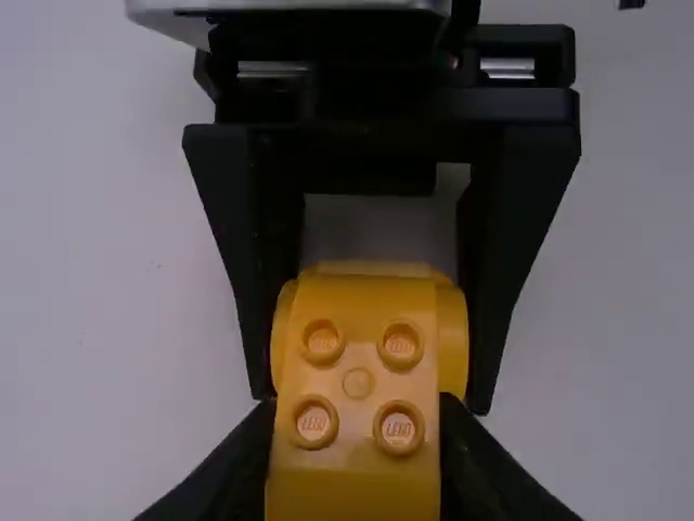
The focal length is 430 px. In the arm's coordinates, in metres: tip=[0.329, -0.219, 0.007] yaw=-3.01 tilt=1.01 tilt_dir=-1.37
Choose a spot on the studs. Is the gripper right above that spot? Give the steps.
Studs: pixel (400, 429)
Going straight down, the gripper lands at: (358, 418)
Error right in the image ≈ 0.011 m
Error up in the image ≈ -0.004 m
Image right, in the arm's axes = (cos(yaw), sin(yaw)) = (cos(-3.01), sin(-3.01)) = (-0.991, -0.131)
Image up, in the arm's axes = (-sin(yaw), cos(yaw)) = (0.131, -0.991)
Move = error right * image right + error up * image up = 0.011 * (-0.991, -0.131) + (-0.004) * (0.131, -0.991) = (-0.011, 0.003) m
Target = tip + move = (0.329, -0.219) + (-0.011, 0.003) = (0.318, -0.216) m
Distance to move = sqrt((-0.011)^2 + 0.003^2) = 0.011 m
Lined up (within 0.02 m)? 0.011 < 0.02, so yes
